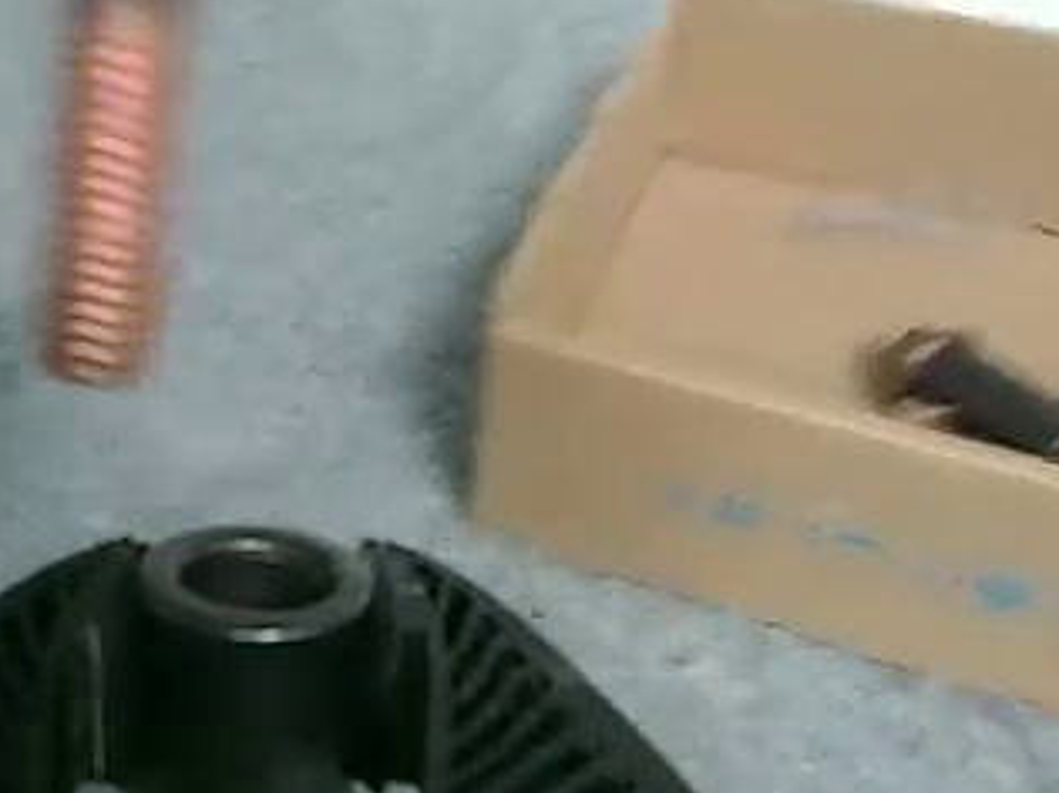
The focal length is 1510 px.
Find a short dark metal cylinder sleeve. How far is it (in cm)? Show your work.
Location: (240, 683)
Opposite edges: (127, 769), (351, 791)
Apparent size = sqrt((351 - 127)^2 + (791 - 769)^2) = 225 px
True size: about 1.7 cm
Depth = focal length * true size / apparent size = 1510 * 1.7 / 225 = 11.4 cm
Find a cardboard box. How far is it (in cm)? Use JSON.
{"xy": [815, 176], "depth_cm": 37.4}
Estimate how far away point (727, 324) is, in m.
0.332
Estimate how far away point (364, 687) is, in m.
0.116
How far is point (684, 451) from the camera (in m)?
0.251
